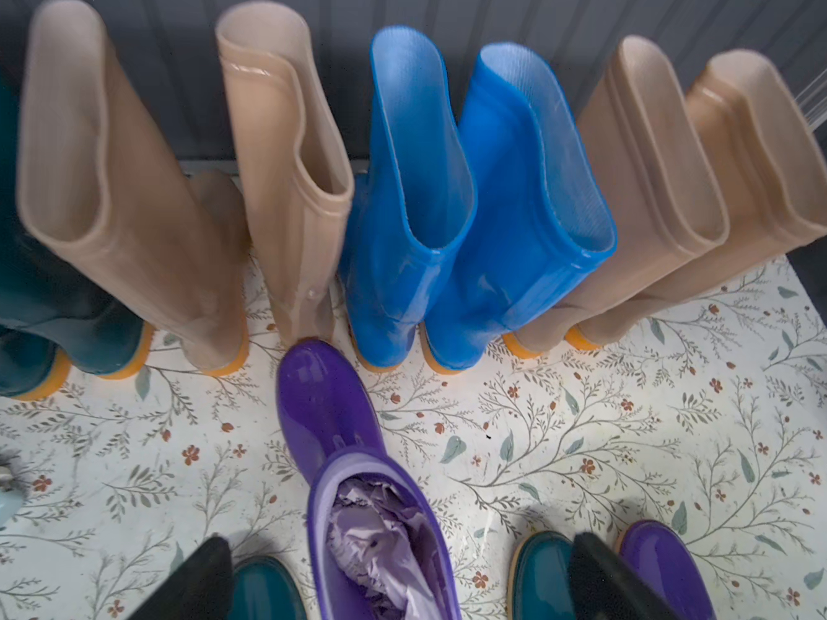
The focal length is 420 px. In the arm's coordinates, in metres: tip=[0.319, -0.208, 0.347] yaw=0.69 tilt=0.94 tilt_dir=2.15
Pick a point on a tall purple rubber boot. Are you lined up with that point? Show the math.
Tall purple rubber boot: at (325, 410)
Spot straight below the gripper: (346, 543)
Error right in the image: about -0.026 m
Error up in the image: about 0.099 m
Image right, in the arm's axes = (cos(yaw), sin(yaw)) = (cos(0.69), sin(0.69)) = (0.771, 0.637)
Image up, in the arm's axes = (-sin(yaw), cos(yaw)) = (-0.637, 0.771)
Move = error right * image right + error up * image up = -0.026 * (0.771, 0.637) + 0.099 * (-0.637, 0.771) = (-0.083, 0.060) m
Target = tip + move = (0.319, -0.208) + (-0.083, 0.060) = (0.236, -0.148) m
Length of the move = sqrt((-0.083)^2 + 0.060^2) = 0.102 m
Lined up (within 0.02 m)? 0.102 >= 0.02, so no
